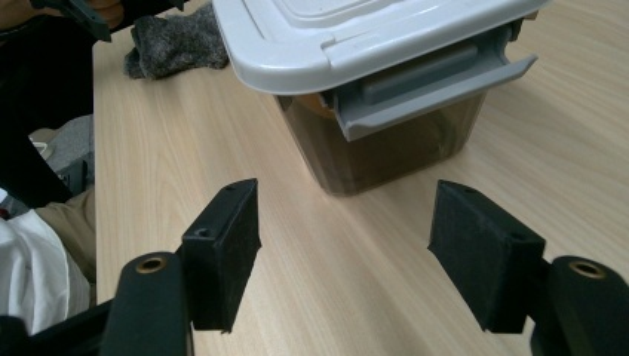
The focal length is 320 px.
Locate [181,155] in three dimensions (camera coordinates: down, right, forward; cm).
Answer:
(-2.3, -13.3, 32.2)

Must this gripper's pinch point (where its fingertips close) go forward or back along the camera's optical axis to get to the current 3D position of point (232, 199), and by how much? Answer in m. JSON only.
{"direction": "back", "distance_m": 0.026}

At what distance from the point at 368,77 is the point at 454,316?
14.4 centimetres

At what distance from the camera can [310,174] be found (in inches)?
10.72

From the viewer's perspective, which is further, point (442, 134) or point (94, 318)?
point (442, 134)

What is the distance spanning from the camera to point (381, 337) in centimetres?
18.7

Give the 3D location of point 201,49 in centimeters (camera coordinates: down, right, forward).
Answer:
(-16.0, -14.1, 40.1)

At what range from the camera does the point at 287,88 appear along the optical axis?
13.8 centimetres

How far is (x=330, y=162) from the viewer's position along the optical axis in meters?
0.215

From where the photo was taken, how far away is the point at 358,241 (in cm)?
22.7

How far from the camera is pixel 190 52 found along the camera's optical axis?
408 mm

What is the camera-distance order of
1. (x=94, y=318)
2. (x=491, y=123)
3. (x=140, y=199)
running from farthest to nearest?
1. (x=140, y=199)
2. (x=491, y=123)
3. (x=94, y=318)

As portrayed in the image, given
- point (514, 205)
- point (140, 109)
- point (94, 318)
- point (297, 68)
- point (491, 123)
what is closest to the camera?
point (94, 318)

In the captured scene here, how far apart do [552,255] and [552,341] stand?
0.545 feet

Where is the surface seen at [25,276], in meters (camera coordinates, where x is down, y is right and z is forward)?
(0.103, -0.300, 0.334)

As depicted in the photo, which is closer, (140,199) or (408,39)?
(408,39)

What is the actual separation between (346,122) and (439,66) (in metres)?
0.052

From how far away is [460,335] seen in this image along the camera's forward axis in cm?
17.9

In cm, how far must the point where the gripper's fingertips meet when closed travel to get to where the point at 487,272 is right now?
5.2

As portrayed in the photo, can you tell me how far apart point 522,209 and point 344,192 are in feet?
0.398

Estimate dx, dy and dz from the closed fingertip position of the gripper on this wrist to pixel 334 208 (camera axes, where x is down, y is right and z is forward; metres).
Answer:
(0.017, 0.007, 0.135)

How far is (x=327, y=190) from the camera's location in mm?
250

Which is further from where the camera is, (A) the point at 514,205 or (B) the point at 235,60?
(A) the point at 514,205

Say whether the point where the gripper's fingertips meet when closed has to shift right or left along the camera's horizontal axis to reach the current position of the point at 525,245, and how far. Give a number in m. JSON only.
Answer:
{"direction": "right", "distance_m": 0.035}

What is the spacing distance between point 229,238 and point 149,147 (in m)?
0.313

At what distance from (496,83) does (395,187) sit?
115 mm

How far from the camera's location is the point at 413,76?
151 mm
